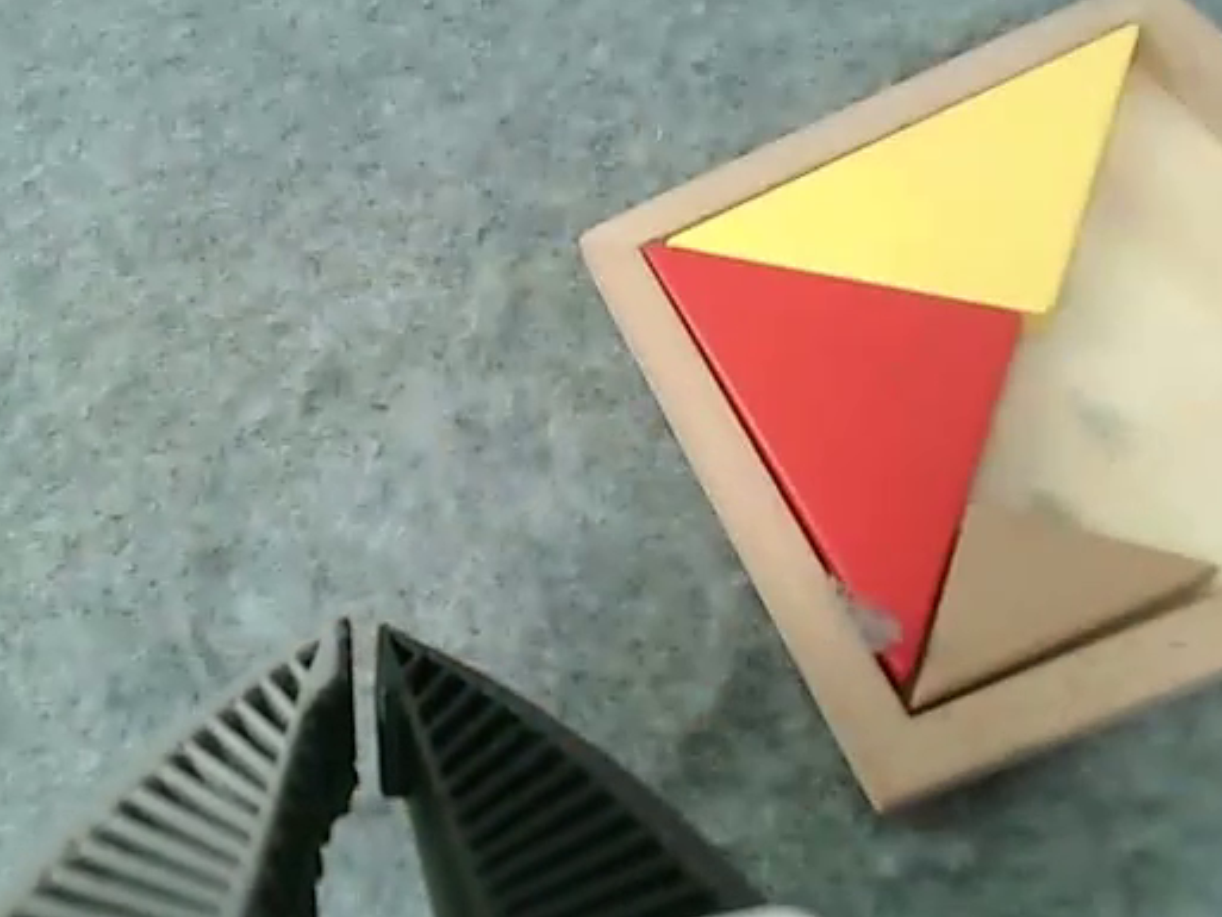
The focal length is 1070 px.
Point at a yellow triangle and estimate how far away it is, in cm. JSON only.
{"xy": [961, 206], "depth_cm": 19.4}
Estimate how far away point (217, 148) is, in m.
0.275
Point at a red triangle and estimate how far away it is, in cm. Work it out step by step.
Pixel: (861, 384)
Opposite edges: (769, 469), (1018, 323)
Span in pixels = √((1018 - 769)² + (469 - 323)²) = 289 px
Physical span ≈ 4.8 cm
Depth = focal length · physical span / span in pixels = 1070 · 4.8 / 289 = 17.8 cm
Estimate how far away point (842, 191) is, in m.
0.203
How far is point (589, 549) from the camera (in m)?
0.193
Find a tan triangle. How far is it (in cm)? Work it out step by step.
Pixel: (1035, 584)
Opposite edges: (1011, 511), (1067, 647)
Span in pixels = √((1067 - 1011)² + (647 - 511)²) = 147 px
Physical span ≈ 2.2 cm
Depth = focal length · physical span / span in pixels = 1070 · 2.2 / 147 = 16.0 cm
